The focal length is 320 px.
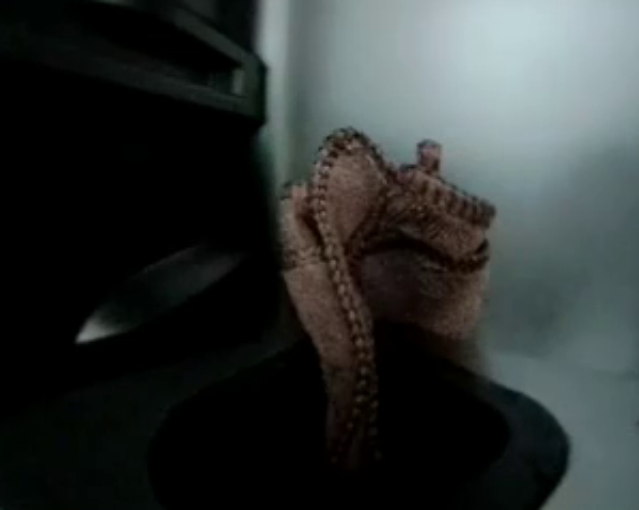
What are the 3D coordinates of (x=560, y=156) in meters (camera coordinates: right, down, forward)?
(0.096, -0.034, 0.103)

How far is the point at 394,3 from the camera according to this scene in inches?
4.05

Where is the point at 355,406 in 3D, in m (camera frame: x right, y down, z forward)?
(0.011, 0.048, 0.102)

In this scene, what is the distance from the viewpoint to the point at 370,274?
11.3cm

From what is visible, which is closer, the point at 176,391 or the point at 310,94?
the point at 176,391

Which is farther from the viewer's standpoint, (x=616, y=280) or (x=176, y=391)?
(x=616, y=280)

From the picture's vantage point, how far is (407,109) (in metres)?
0.116

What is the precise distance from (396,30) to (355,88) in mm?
30

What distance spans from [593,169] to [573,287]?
0.050 m

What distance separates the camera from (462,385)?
0.073 m

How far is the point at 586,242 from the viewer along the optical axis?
0.356 feet

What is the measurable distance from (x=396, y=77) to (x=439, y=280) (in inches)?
3.20

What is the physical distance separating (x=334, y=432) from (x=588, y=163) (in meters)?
0.136

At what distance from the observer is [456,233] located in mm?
93

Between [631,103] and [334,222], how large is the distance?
0.432ft

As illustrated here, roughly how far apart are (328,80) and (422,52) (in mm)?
42

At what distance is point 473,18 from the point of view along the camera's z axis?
96mm

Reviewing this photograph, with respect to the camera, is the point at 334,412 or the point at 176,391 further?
the point at 334,412

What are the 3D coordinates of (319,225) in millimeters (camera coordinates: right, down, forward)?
(0, -9, 104)

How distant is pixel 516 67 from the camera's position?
98mm

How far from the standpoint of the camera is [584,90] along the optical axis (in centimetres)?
9.2
